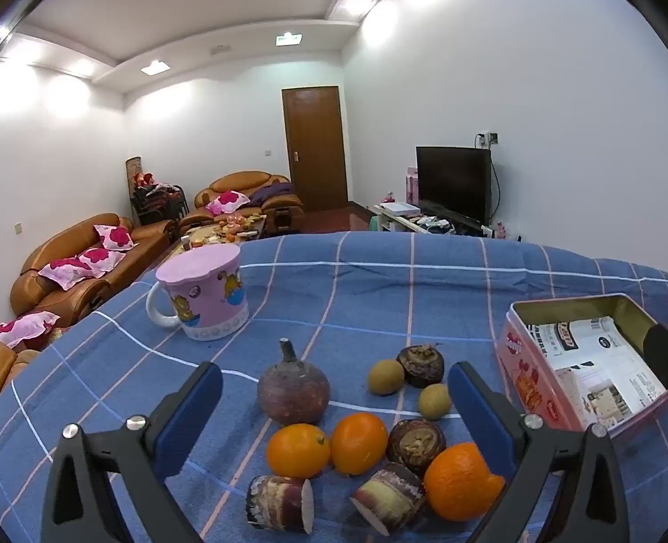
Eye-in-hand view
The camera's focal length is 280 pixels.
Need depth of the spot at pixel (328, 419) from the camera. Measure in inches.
6.9 in.
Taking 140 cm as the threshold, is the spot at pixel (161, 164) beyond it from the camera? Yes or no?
Yes.
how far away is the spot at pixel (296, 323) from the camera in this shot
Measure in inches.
11.3 in.
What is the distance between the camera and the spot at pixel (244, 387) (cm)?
20.1 cm.
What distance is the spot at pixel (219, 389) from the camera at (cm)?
9.8 cm.
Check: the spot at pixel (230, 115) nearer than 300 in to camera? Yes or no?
Yes.
